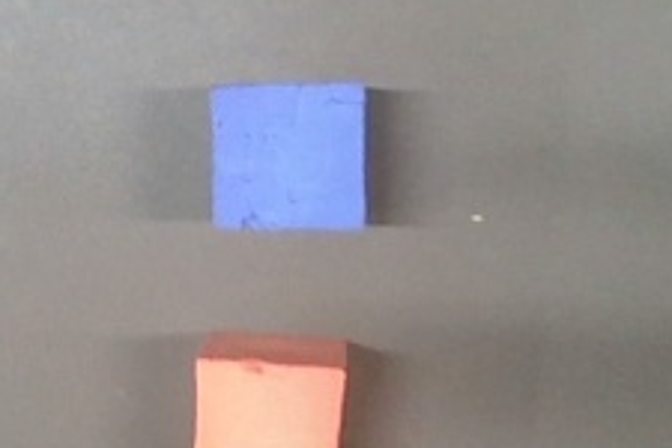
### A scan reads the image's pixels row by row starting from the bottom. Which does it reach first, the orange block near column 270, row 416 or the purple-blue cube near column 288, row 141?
the orange block

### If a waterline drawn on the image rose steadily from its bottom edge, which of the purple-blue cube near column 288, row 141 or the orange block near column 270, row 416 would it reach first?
the orange block

